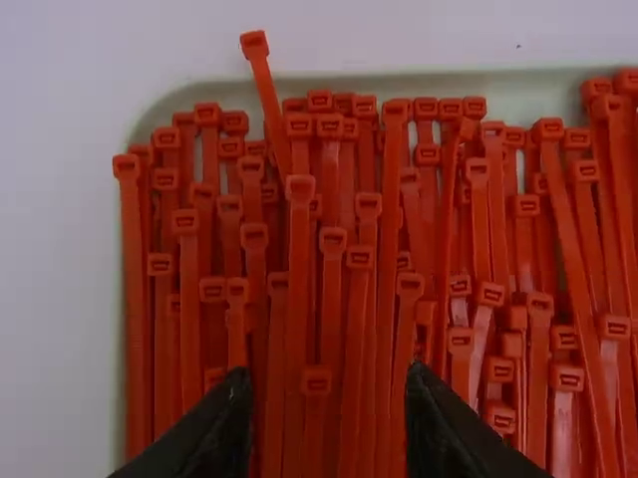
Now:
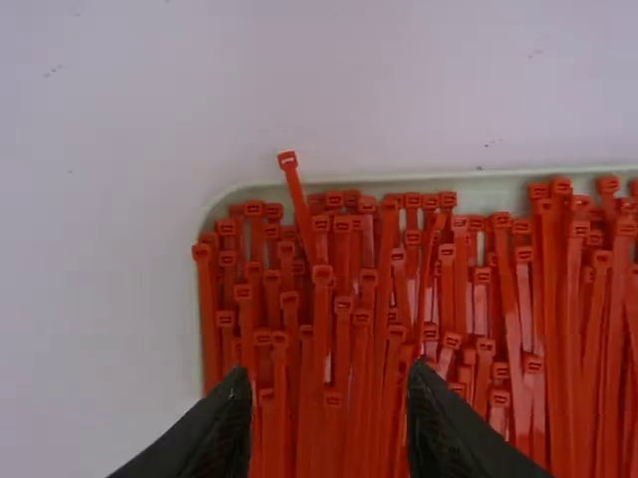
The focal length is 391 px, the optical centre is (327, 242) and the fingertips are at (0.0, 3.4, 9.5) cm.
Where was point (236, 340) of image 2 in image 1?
[175, 294]
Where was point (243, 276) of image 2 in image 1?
[187, 202]
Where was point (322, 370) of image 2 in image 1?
[301, 338]
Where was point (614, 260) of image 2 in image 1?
out of view
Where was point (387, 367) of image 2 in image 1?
[398, 335]
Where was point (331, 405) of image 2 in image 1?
[316, 391]
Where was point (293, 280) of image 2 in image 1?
[261, 210]
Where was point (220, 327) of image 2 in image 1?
[152, 276]
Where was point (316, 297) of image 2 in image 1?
[292, 221]
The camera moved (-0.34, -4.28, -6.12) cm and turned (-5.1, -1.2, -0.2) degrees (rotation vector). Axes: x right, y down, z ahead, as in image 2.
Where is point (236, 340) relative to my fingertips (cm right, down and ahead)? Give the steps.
Match in image 1: (175, 294)
Lens distortion: small
With the camera's turn undone = (175, 294) rotated by (5.1, 1.2, 0.2) degrees = (185, 258)
Disparity in y = 258 − 340 = -82 px
Pixels from centre = 258 − 242 = 16 px
Depth = (focal length × move down − pixels from centre × move ahead) ÷ disparity = (391 × (-4.28) − 16 × (-6.12)) ÷ (-82) = (-1673.48 − (-97.92)) ÷ (-82) = -1575.56 ÷ (-82) = 19.2 cm
Right of the camera = (x − centre x) × depth ÷ focal length = (236 − 327) × 19.2 ÷ 391 = -4.5 cm
Down from the camera = (y − centre y) × depth ÷ focal length = (340 − 242) × 19.2 ÷ 391 = 4.8 cm
From the fingertips = (right, down, depth) − fingertips = (-4.5, 4.8, 19.2) − (0.0, 3.4, 9.5) = (-4.5, 1.4, 9.7) cm
If I closed now, would that point be between the fingertips? no
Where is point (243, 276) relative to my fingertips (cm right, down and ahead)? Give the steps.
Match in image 1: (187, 202)
Lens distortion: small
With the camera's turn undone = (187, 202) rotated by (5.1, 1.2, 0.2) degrees = (195, 166)
Disparity in y = 166 − 276 = -110 px
Pixels from centre = 166 − 242 = -76 px
Depth = (focal length × move down − pixels from centre × move ahead) ÷ disparity = (391 × (-4.28) − (-76) × (-6.12)) ÷ (-110) = (-1673.48 − 465.12) ÷ (-110) = -2138.6 ÷ (-110) = 19.4 cm
Right of the camera = (x − centre x) × depth ÷ focal length = (243 − 327) × 19.4 ÷ 391 = -4.2 cm
Down from the camera = (y − centre y) × depth ÷ focal length = (276 − 242) × 19.4 ÷ 391 = 1.7 cm
From the fingertips = (right, down, depth) − fingertips = (-4.2, 1.7, 19.4) − (0.0, 3.4, 9.5) = (-4.2, -1.7, 9.9) cm
If I closed now, would that point be between the fingertips? no
